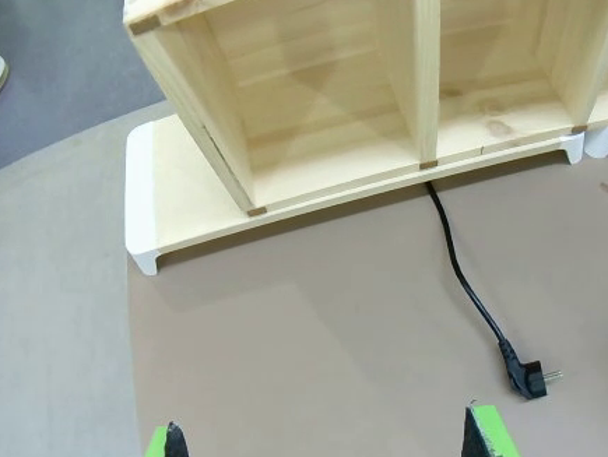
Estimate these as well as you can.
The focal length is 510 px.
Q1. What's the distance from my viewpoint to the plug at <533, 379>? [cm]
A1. 44.3 centimetres

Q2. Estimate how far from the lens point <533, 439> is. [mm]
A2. 438 millimetres

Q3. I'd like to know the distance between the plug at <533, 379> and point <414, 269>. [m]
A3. 0.176 metres

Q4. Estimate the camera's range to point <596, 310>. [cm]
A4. 47.9 centimetres

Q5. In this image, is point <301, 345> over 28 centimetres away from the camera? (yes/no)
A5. yes

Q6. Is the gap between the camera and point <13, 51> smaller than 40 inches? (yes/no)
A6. no

